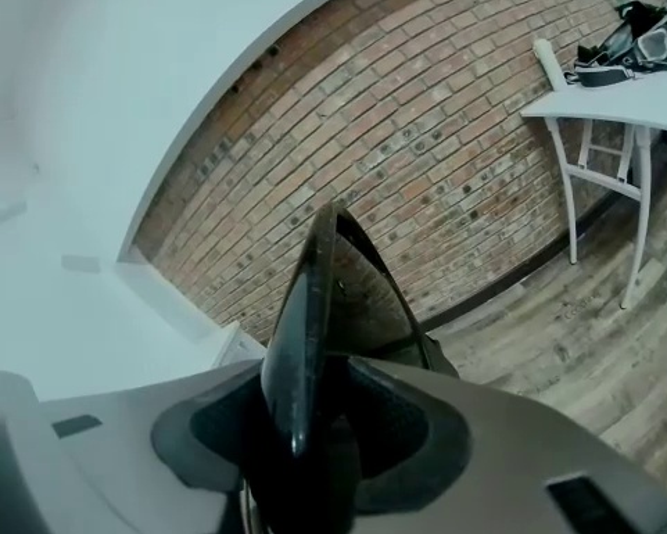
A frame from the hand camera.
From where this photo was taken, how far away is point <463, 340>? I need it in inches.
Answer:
35.4 in.
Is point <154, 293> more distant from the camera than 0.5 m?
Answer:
Yes.
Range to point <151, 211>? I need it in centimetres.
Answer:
78.5 cm.
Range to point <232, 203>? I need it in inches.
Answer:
30.1 in.
